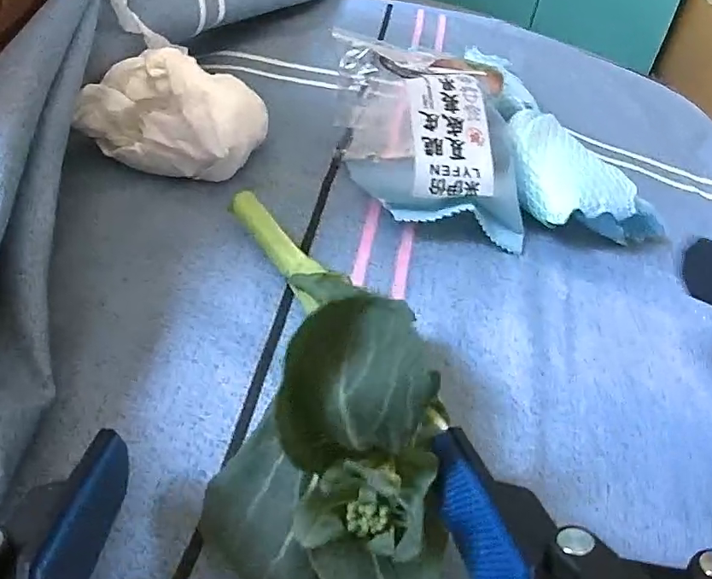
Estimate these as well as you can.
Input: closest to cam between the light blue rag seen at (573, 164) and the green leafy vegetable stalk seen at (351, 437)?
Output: the green leafy vegetable stalk
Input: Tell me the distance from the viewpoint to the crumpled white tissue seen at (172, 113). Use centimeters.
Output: 17.2 centimeters
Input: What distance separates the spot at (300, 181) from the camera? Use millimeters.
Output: 205 millimeters
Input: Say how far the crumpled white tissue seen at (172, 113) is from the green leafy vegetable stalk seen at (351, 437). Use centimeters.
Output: 13.2 centimeters
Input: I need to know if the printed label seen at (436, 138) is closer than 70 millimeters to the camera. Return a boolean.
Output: false
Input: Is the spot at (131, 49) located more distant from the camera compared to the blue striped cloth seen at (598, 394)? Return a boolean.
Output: true
